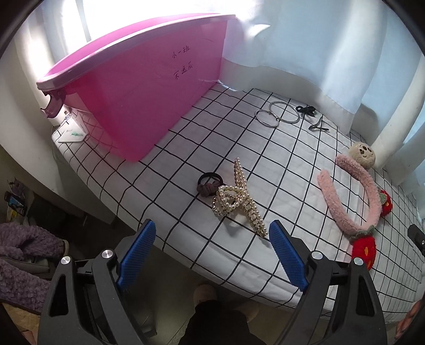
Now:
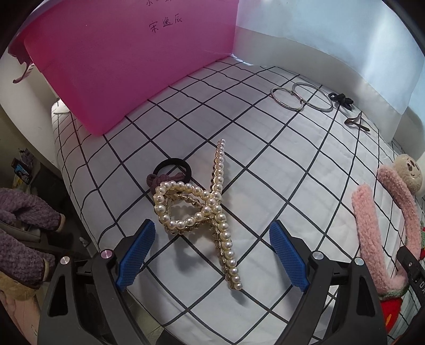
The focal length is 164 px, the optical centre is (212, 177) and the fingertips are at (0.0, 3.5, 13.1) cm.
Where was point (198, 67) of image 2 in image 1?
[198, 98]
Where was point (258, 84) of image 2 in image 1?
[245, 109]
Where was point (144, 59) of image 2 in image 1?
[169, 100]
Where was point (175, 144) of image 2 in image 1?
[204, 163]
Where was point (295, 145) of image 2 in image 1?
[276, 152]
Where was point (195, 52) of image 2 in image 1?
[197, 87]
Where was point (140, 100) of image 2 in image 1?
[164, 131]
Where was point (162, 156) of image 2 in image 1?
[198, 172]
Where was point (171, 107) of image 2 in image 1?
[190, 135]
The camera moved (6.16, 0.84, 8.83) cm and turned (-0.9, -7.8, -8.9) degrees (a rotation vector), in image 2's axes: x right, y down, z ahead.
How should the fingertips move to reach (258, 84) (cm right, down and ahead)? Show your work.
In image 1: (245, 109)
Lens distortion: too large to triangulate
Depth by eye ≈ 20.5 cm
Right of the camera ≈ 6.8 cm
Down from the camera ≈ -13.5 cm
From the fingertips = (right, down, depth) - fingertips = (6.8, -13.5, 20.5) - (0.0, 3.5, 13.1) = (6.8, -17.0, 7.4) cm
Between the fingers? no
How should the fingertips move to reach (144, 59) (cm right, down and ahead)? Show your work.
In image 1: (169, 100)
Lens distortion: too large to triangulate
Depth by eye ≈ 13.9 cm
Right of the camera ≈ -7.7 cm
Down from the camera ≈ -13.5 cm
From the fingertips = (right, down, depth) - fingertips = (-7.7, -13.5, 13.9) - (0.0, 3.5, 13.1) = (-7.7, -17.0, 0.8) cm
Between the fingers? no
